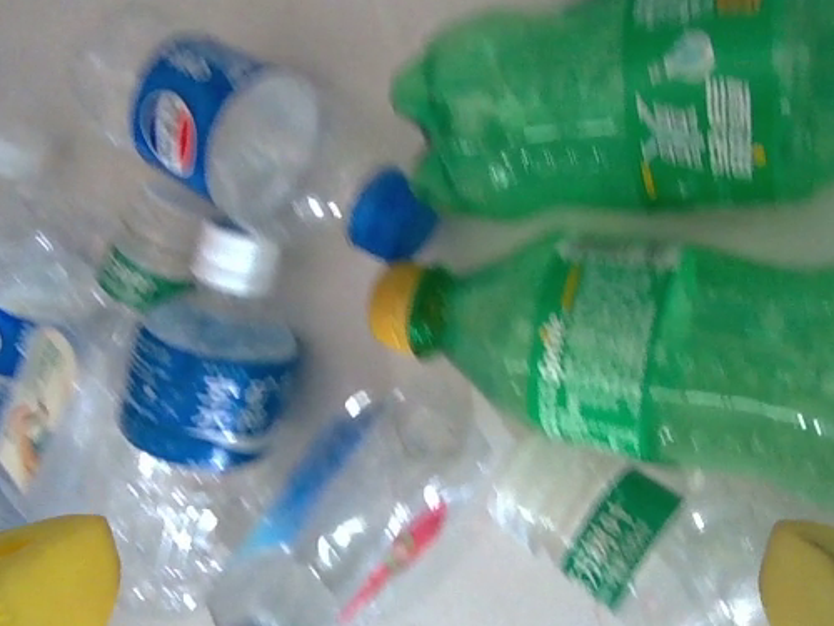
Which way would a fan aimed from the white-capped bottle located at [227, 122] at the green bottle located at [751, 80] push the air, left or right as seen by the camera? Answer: right
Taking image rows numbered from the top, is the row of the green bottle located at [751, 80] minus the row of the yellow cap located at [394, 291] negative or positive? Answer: negative
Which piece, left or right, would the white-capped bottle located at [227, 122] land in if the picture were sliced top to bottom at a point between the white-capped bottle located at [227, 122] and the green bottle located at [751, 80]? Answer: left
